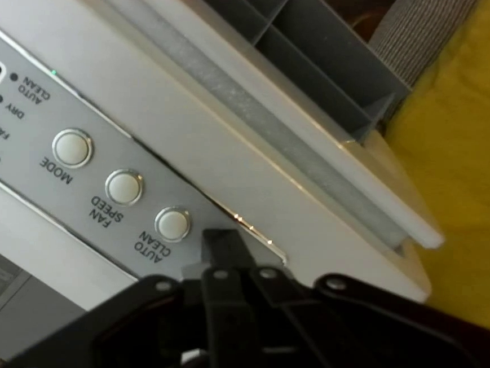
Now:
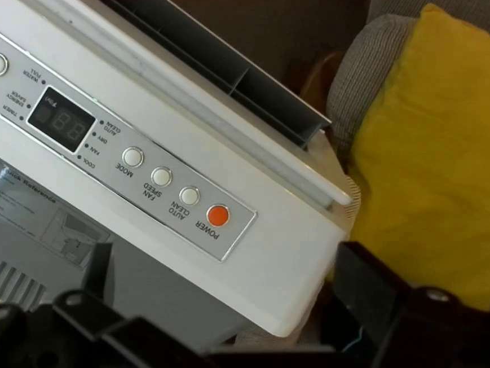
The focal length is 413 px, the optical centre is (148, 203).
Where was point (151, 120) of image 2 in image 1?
[111, 80]
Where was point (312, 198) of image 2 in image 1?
[374, 233]
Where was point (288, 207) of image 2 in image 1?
[341, 252]
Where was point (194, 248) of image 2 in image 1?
hidden
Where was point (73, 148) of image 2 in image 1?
out of view
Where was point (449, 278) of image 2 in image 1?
[480, 307]
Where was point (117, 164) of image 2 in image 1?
[43, 159]
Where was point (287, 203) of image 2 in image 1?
[340, 244]
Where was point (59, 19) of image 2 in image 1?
out of view
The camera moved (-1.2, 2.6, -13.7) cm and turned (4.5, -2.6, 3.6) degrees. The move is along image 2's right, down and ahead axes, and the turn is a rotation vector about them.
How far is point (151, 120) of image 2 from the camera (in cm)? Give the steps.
Match in image 1: (111, 80)
Lens distortion: small
With the camera's turn undone = (111, 80) rotated by (-4.5, 2.6, -3.6) degrees = (124, 117)
Shift in x = 124 - 151 = -27 px
Pixels from centre = 124 - 148 = -24 px
Depth = (focal length · move right - pixels from centre · move ahead) / shift = (413 · (-1.2) - (-24) · (-13.7)) / (-27) = (-495.6 - 328.8) / (-27) = -824.4 / (-27) = 30.5 cm
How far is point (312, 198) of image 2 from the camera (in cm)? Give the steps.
Match in image 1: (374, 233)
Lens distortion: small
With the camera's turn undone = (374, 233) rotated by (-4.5, 2.6, -3.6) degrees = (403, 252)
Shift in x = 403 - 312 = 91 px
Pixels from centre = 403 - 148 = 255 px
Depth = (focal length · move right - pixels from centre · move ahead) / shift = (413 · (-1.2) - 255 · (-13.7)) / 91 = (-495.6 - (-3493.5)) / 91 = 2997.9 / 91 = 32.9 cm
